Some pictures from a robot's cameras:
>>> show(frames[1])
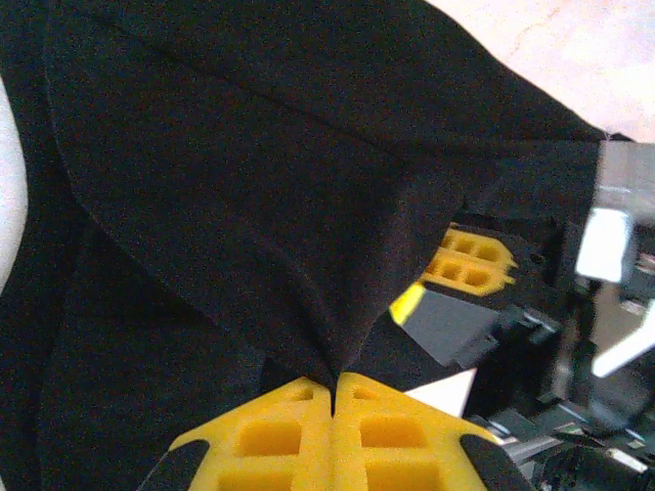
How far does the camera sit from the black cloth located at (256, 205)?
roughly 19.1 centimeters
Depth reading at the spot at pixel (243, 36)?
roughly 18.5 centimeters
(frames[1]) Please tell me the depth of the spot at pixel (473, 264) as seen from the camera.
roughly 18.5 centimeters
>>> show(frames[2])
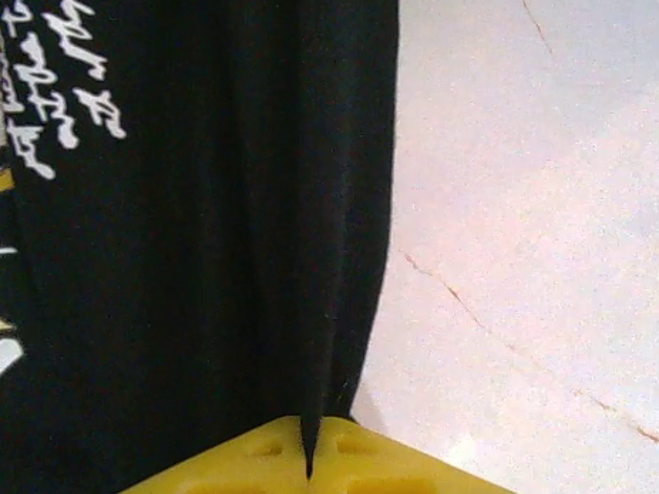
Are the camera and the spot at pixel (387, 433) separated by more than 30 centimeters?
nope
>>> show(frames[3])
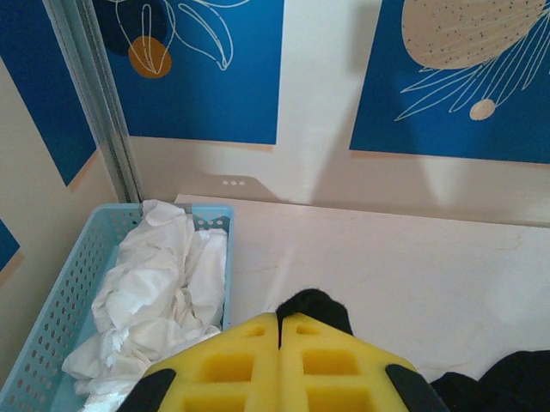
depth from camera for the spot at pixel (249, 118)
roughly 53.9 centimeters
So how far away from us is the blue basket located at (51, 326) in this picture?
roughly 38.1 centimeters
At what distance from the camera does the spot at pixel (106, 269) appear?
roughly 51.2 centimeters
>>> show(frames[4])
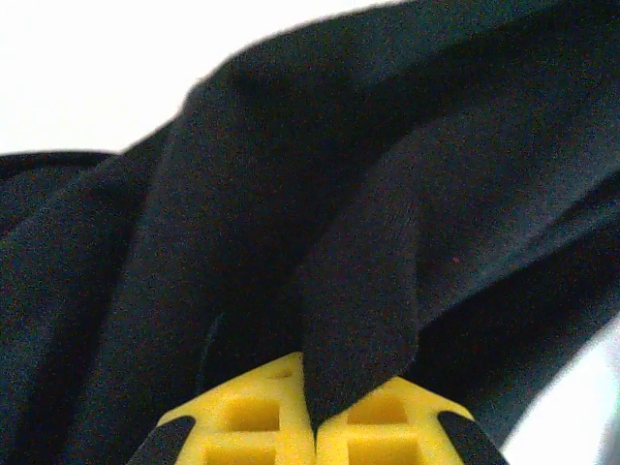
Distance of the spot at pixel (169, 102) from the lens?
roughly 31.6 centimeters
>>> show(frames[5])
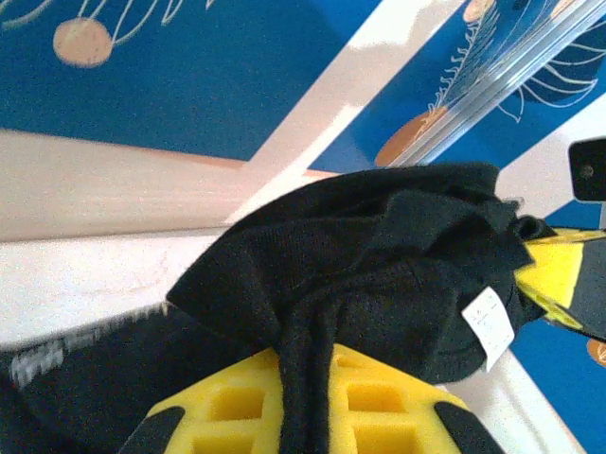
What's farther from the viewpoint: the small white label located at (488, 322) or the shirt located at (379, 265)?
the small white label
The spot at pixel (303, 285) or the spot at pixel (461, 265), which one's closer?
the spot at pixel (303, 285)
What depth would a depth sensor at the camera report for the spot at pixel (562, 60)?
roughly 61.2 centimeters
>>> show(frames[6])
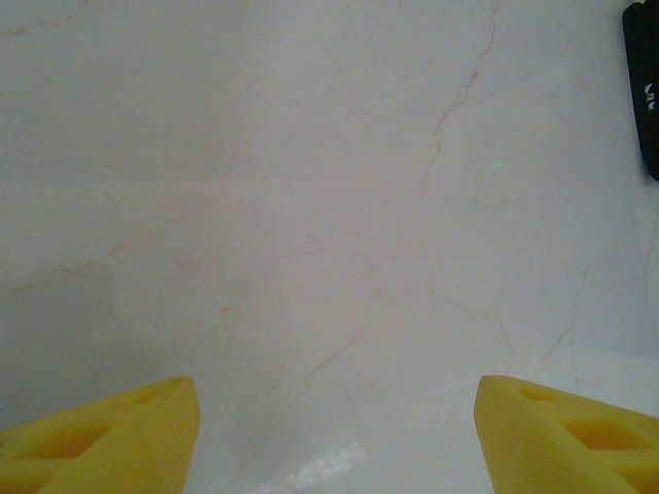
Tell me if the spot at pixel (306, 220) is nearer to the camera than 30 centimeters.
yep
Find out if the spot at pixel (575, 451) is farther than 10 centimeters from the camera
nope
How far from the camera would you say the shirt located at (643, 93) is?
roughly 36.9 centimeters
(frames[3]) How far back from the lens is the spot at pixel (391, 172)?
roughly 59.8 centimeters
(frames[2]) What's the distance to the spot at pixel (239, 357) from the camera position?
roughly 11.9 centimeters
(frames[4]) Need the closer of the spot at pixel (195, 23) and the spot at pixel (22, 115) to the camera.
the spot at pixel (22, 115)
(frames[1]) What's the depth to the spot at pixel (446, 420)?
roughly 6.9 centimeters
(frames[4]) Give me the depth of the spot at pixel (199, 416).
roughly 6.4 centimeters
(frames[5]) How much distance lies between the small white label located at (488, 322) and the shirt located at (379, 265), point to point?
roughly 6.8 centimeters
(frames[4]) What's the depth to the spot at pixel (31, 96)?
roughly 26.7 centimeters
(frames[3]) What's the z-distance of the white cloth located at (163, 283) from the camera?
roughly 40.1 centimeters
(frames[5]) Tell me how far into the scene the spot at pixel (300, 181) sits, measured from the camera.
roughly 59.7 centimeters
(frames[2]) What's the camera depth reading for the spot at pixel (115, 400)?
roughly 11.2 centimeters
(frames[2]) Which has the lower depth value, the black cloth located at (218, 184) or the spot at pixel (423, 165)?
the black cloth located at (218, 184)
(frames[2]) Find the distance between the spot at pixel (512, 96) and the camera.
roughly 20.7 centimeters
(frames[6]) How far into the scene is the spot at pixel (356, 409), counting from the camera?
roughly 17.3 centimeters
